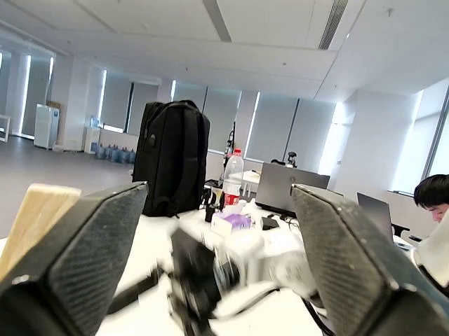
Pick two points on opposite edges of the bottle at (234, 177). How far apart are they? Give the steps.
Physical span ≈ 7.8 cm
Opposite edges: (224, 176), (242, 178)
Span in pixels = √((242 − 224)² + (178 − 176)²) = 18 px
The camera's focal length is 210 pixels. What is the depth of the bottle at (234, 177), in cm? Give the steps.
Depth = focal length × physical span / span in pixels = 210 × 7.8 / 18 = 91.0 cm
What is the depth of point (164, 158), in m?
0.722
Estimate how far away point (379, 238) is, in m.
0.057
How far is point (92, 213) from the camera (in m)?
0.062
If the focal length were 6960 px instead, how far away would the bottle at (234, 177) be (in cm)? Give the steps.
Depth = focal length × physical span / span in pixels = 6960 × 7.8 / 18 = 3016.0 cm
